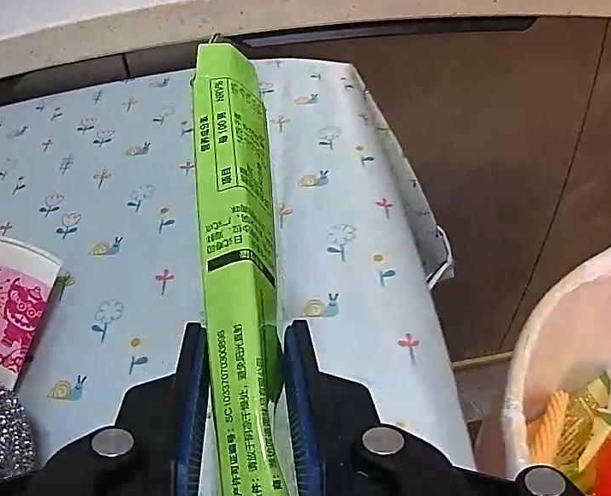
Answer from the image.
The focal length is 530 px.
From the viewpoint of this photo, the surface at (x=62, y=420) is 23 cm away.
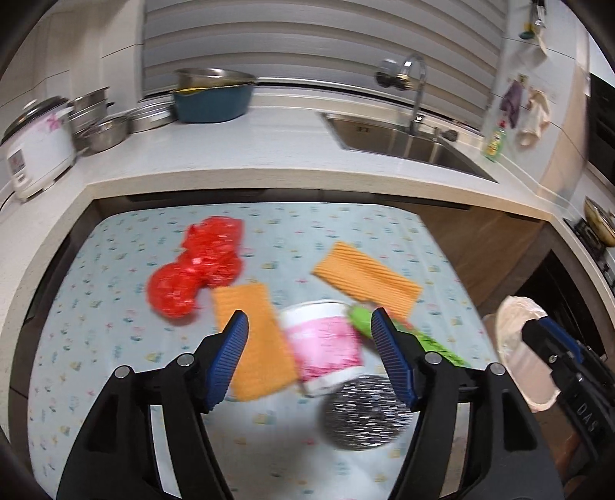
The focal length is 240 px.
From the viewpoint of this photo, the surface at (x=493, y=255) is 70 cm away.
